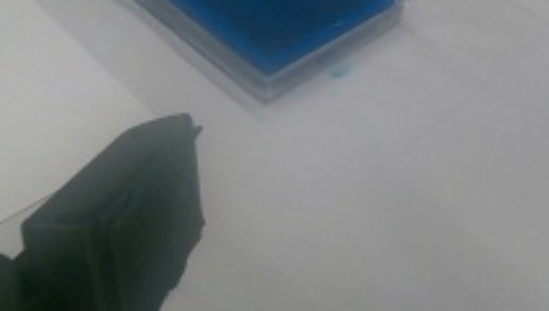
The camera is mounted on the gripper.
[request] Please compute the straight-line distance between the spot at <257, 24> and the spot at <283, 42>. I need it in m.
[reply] ~0.014 metres
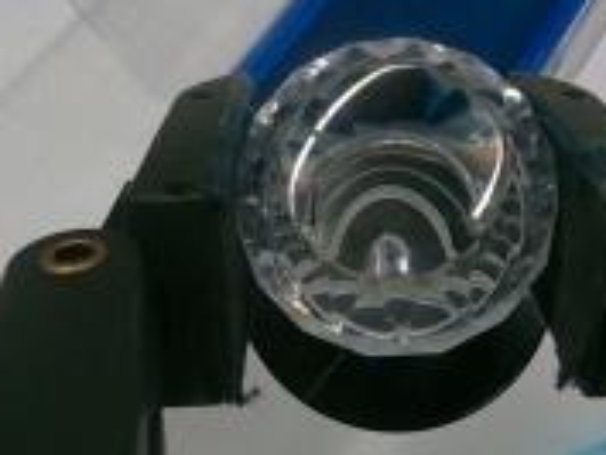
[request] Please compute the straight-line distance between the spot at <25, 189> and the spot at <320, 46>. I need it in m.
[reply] ~0.107 metres
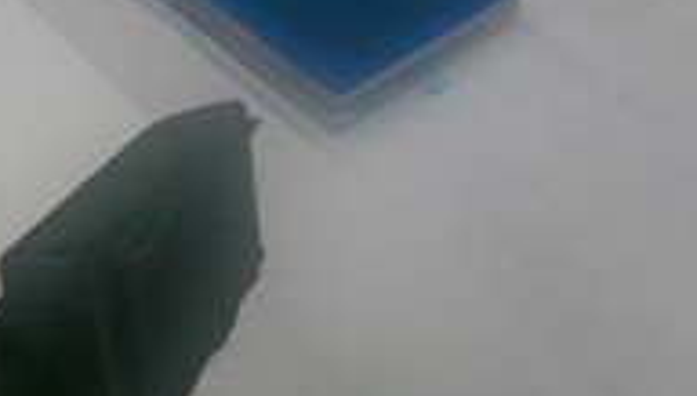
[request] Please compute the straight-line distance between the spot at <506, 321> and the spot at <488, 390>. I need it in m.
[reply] ~0.019 metres
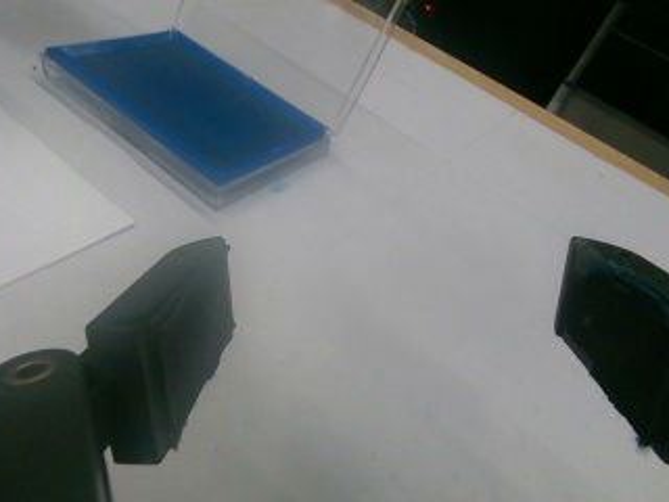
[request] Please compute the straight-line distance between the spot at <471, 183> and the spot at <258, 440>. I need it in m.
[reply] ~0.213 metres
